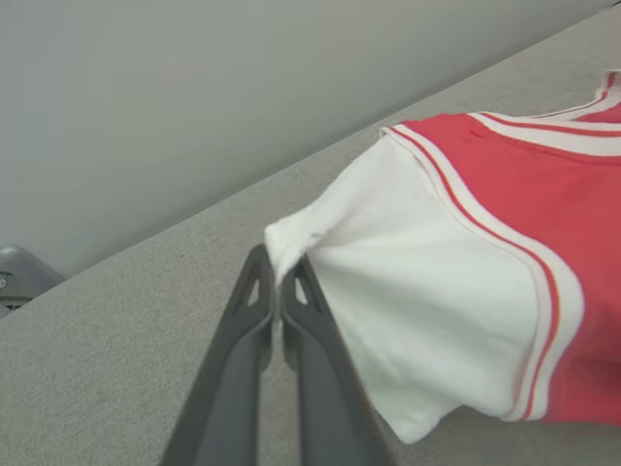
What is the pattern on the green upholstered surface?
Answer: The surface is grey and plain, not green.
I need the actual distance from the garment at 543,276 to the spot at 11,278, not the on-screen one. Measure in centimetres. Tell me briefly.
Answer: Just about 95.8cm.
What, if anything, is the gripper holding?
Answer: The white part of a piece of fabric.
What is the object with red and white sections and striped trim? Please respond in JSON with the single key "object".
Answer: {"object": "garment"}
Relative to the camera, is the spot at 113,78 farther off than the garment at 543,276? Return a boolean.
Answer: true
